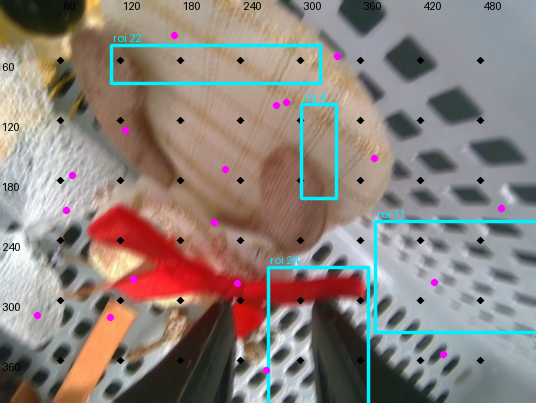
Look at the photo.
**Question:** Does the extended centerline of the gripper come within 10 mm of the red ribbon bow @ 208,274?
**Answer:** no

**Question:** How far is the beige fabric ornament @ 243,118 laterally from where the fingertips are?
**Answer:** 7 mm left

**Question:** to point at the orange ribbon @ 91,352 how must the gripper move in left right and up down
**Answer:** 79 mm left; 50 mm down

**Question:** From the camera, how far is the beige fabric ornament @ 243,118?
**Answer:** approximately 72 mm

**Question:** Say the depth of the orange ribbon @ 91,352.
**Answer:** approximately 142 mm

